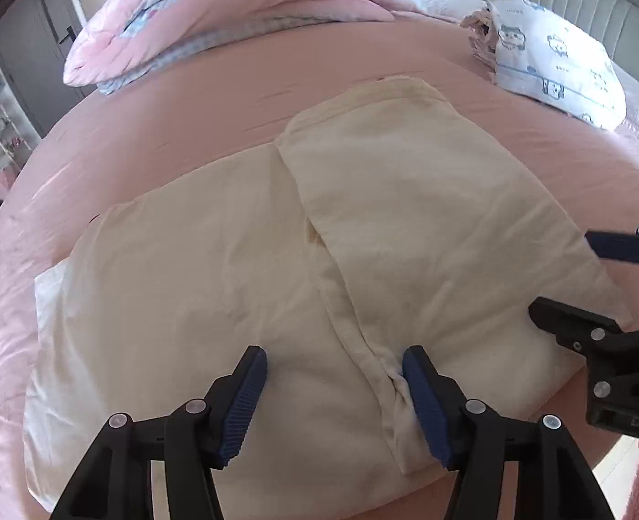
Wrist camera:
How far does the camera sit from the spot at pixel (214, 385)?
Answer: 8.5 cm
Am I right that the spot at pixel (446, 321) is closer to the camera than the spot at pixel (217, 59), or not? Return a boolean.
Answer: true
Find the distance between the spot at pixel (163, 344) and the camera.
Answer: 13.5 cm
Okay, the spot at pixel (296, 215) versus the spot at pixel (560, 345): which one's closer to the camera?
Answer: the spot at pixel (560, 345)
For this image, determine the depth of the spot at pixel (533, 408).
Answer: 9.1 cm
